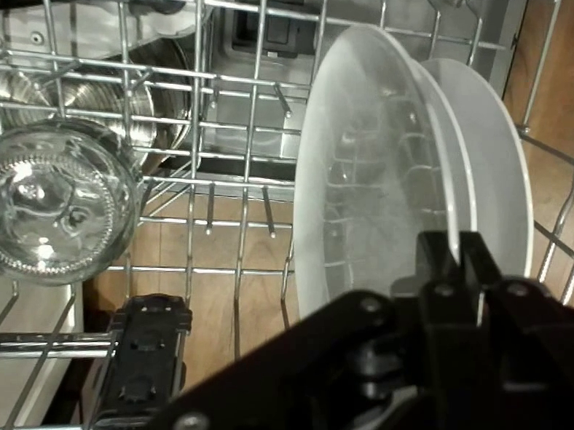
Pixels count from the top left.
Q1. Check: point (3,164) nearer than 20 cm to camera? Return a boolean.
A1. false

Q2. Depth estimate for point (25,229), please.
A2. approximately 25.9 cm

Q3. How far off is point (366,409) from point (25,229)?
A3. approximately 19.7 cm

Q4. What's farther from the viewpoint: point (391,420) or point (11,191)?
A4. point (11,191)

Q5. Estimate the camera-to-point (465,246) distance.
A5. approximately 15.4 cm

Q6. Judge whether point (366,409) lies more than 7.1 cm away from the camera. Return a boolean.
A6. true

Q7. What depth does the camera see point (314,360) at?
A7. approximately 10.1 cm

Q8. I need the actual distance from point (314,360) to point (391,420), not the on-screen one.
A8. approximately 1.9 cm

